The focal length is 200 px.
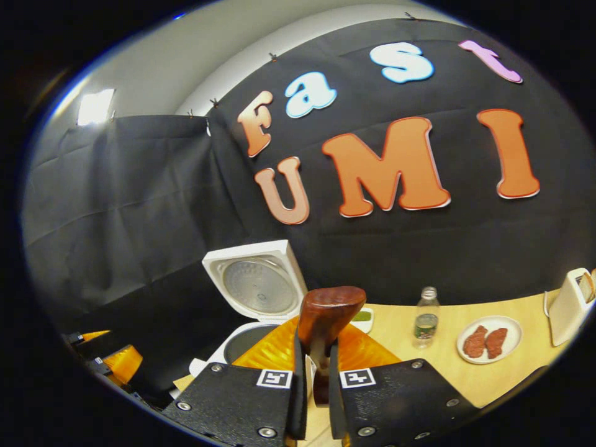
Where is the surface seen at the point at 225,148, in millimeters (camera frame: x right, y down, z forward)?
(-437, -509, 1065)

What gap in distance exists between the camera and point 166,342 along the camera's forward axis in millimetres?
617

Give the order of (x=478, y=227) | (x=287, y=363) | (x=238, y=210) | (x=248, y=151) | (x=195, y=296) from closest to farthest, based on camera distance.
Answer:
1. (x=287, y=363)
2. (x=478, y=227)
3. (x=195, y=296)
4. (x=248, y=151)
5. (x=238, y=210)

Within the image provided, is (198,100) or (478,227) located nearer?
(478,227)

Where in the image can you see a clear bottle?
(426,324)

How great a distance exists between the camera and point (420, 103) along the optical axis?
13.94 inches

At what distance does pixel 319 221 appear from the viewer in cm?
72.7

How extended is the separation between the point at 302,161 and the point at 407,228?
445 millimetres

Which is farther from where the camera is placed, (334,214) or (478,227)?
(334,214)

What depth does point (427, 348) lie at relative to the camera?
34.0 cm

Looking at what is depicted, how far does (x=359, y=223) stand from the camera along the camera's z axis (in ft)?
1.998

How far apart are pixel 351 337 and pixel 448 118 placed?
1.803ft

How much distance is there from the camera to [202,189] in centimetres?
99.8

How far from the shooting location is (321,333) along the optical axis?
87 mm

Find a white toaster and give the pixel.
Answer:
[566,307]

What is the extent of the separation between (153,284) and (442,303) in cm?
111.4

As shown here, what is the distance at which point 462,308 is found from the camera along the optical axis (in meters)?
0.430

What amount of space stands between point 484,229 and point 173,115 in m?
1.658

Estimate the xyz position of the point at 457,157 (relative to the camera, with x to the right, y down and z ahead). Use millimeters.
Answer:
(381, -188, 343)
